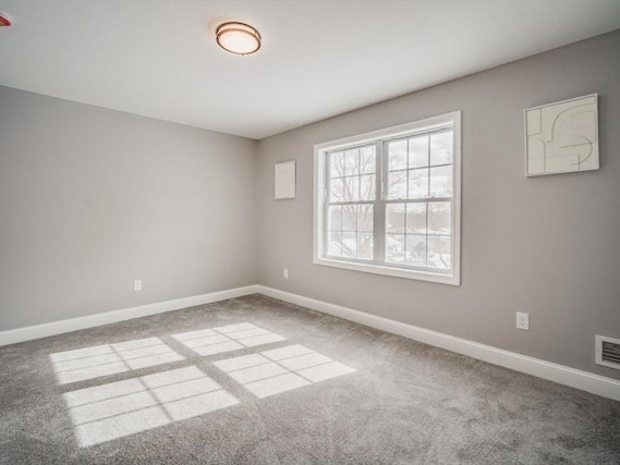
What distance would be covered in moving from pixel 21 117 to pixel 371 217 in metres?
3.85

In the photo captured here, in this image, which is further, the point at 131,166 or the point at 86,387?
the point at 131,166

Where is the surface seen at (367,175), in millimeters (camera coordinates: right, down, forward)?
(713, -697, 3845)

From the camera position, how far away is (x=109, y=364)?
2731mm

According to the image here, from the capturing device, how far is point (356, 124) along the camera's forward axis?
3.82 meters

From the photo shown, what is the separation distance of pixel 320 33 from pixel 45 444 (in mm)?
3037

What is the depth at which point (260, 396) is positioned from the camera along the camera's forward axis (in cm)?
221

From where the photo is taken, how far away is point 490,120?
8.89ft

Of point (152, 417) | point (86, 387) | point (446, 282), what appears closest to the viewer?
point (152, 417)

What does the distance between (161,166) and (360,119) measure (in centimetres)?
267

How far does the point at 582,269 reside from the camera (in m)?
2.27

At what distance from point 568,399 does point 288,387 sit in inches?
76.8

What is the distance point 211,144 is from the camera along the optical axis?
4729 mm

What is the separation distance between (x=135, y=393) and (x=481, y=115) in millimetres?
3564

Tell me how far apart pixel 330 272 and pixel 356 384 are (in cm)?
190

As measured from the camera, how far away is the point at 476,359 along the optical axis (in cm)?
275

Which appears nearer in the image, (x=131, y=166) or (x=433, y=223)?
(x=433, y=223)

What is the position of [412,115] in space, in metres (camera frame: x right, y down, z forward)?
(1.07, -1.22, 3.26)

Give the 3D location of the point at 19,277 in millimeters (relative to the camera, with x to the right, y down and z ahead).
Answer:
(-2961, 454, 3268)

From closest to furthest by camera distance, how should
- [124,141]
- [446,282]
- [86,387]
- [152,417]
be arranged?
[152,417], [86,387], [446,282], [124,141]

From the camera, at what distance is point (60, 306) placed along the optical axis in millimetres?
3504

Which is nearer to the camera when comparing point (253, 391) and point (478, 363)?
point (253, 391)

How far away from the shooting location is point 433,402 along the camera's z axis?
6.95 ft
